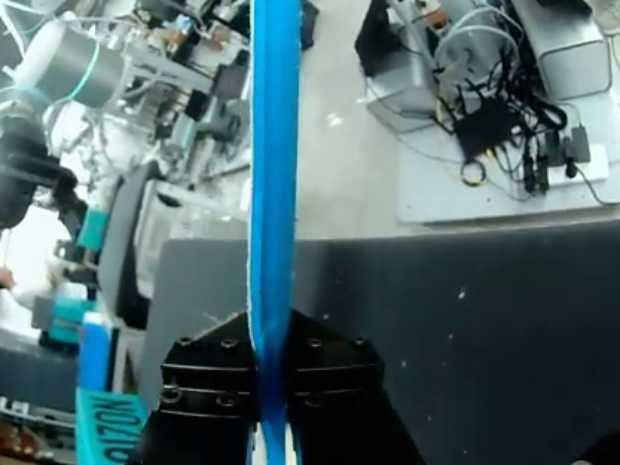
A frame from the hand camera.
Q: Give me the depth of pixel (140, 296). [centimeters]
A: 119.3 cm
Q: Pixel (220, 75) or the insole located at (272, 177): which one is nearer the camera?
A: the insole located at (272, 177)
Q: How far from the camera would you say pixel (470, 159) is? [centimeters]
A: 85.8 cm
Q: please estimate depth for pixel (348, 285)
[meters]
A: 0.269 m
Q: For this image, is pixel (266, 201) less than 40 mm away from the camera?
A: no
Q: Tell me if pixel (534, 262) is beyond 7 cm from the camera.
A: yes
